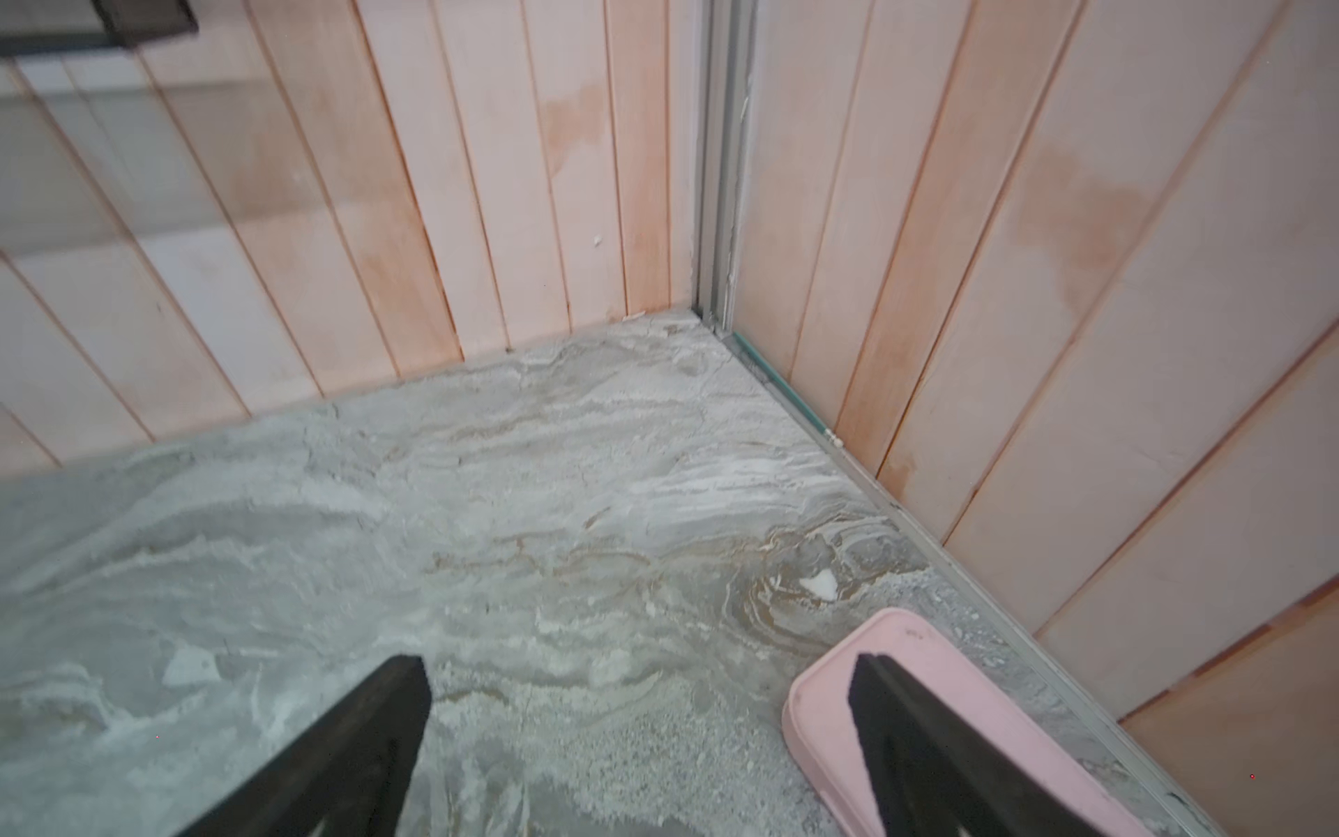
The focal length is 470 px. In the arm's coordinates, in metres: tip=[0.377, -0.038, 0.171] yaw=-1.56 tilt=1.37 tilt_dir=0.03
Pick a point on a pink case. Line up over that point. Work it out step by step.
Pink case: pixel (819, 696)
Where the gripper would land: below the picture
Error right in the picture ≈ 0.070 m
Error up in the picture ≈ 0.050 m
Picture right, in the arm's axes = (cos(yaw), sin(yaw)) = (cos(-1.56), sin(-1.56)) = (0.011, -1.000)
Picture up, in the arm's axes = (-sin(yaw), cos(yaw)) = (1.000, 0.011)
Move = error right × picture right + error up × picture up = 0.070 × (0.011, -1.000) + 0.050 × (1.000, 0.011) = (0.051, -0.069) m
Target = tip + move = (0.377, -0.038) + (0.051, -0.069) = (0.428, -0.107) m
Length of the move = √(0.051² + (-0.069)²) = 0.086 m
Lined up already (within 0.02 m)? 0.086 ≥ 0.02, so no
